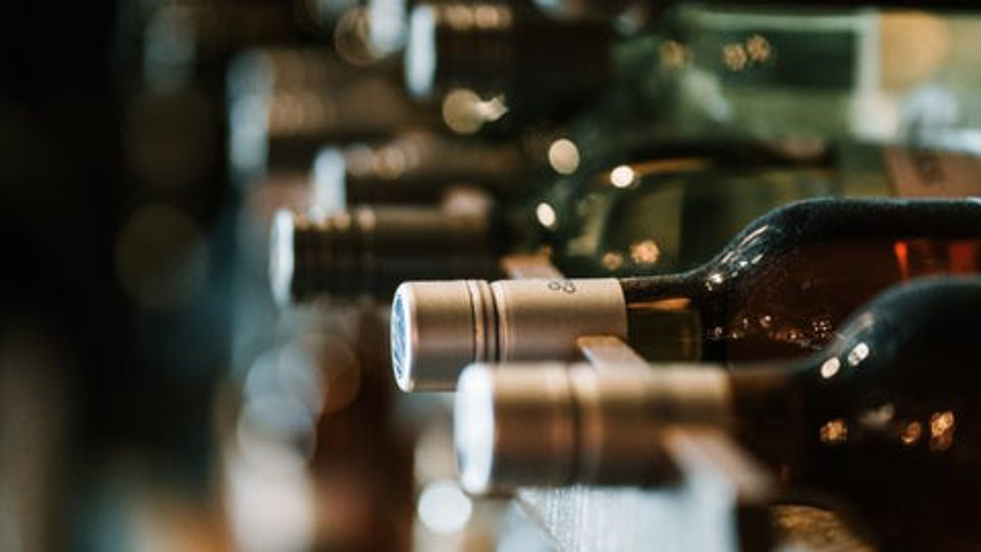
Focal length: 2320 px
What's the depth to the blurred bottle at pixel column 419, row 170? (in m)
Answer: 0.845 metres
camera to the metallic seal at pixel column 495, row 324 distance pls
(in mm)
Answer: 548 millimetres
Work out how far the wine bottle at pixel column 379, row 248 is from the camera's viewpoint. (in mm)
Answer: 697 millimetres
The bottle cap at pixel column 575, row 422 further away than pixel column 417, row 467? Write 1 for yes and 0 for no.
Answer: 0
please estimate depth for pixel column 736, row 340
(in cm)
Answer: 58.2 centimetres
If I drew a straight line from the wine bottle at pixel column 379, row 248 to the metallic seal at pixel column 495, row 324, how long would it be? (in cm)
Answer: 15.4 centimetres
